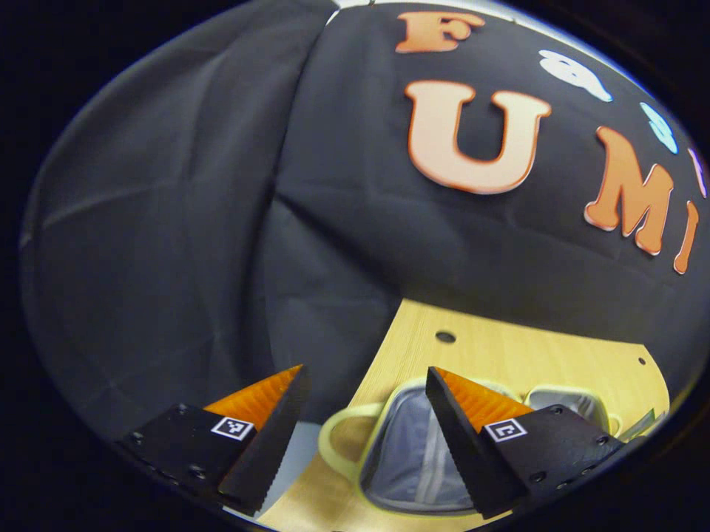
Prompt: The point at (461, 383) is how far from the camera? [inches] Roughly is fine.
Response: roughly 4 inches

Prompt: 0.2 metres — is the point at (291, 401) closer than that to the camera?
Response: yes

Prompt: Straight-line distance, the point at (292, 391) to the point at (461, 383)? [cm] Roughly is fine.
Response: roughly 9 centimetres

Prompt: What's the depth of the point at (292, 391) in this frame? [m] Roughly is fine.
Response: roughly 0.11 metres

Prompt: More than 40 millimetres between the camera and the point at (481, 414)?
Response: yes

